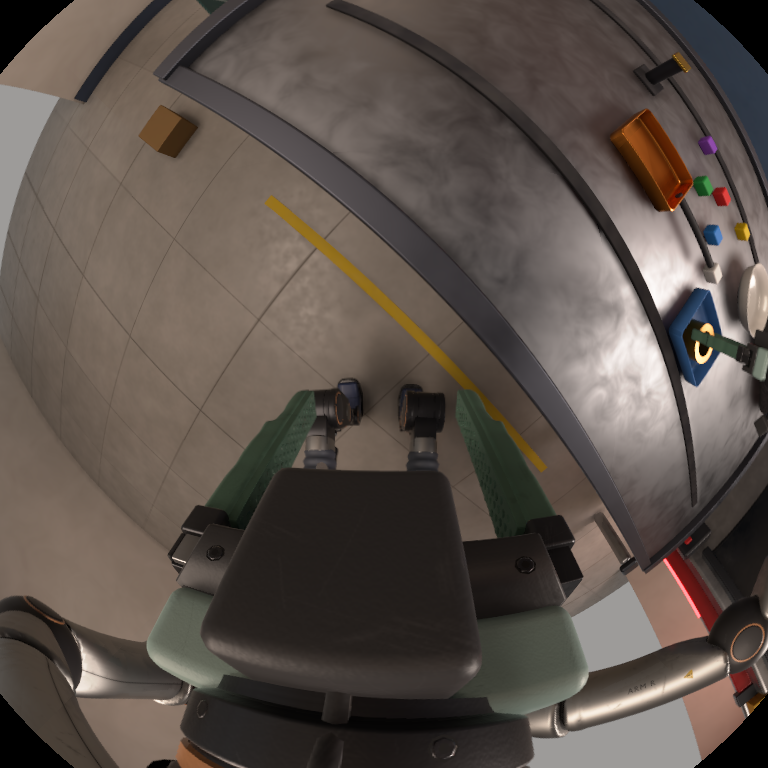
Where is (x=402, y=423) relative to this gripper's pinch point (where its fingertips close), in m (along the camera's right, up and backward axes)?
(0.055, -0.107, -0.716)

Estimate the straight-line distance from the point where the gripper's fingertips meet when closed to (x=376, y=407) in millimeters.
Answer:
1097

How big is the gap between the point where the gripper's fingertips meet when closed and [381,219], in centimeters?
22.3

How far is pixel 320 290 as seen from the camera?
3.564ft

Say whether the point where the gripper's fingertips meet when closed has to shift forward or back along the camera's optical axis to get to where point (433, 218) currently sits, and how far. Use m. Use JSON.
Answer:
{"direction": "forward", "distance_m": 0.134}

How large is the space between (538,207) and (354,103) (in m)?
0.26

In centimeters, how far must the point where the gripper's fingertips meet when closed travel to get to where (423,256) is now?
20.5

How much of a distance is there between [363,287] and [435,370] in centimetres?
43.5

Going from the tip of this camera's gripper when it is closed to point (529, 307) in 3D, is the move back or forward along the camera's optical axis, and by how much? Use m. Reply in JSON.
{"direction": "forward", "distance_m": 0.166}

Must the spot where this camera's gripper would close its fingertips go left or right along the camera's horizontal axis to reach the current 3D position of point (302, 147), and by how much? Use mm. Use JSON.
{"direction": "left", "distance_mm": 93}

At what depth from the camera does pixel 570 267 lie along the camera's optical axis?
0.31 m

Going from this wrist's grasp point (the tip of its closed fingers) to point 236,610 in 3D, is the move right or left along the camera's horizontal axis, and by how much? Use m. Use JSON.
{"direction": "left", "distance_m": 0.017}

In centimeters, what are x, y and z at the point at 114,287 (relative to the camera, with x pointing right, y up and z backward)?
(-144.6, 51.8, -106.9)

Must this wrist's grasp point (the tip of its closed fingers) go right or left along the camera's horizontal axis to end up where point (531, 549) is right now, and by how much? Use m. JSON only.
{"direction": "right", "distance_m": 0.032}

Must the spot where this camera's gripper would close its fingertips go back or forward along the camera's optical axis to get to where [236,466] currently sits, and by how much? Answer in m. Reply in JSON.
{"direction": "back", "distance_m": 0.070}

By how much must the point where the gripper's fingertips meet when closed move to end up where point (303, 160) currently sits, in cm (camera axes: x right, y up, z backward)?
(-9.2, 26.3, -9.3)

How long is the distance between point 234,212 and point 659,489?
5.430 ft

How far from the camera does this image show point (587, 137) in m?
0.23

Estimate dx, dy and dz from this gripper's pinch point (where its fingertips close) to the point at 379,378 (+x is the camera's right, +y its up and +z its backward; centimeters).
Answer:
(-1.9, 3.4, -104.4)

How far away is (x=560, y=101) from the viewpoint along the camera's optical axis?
0.715 ft
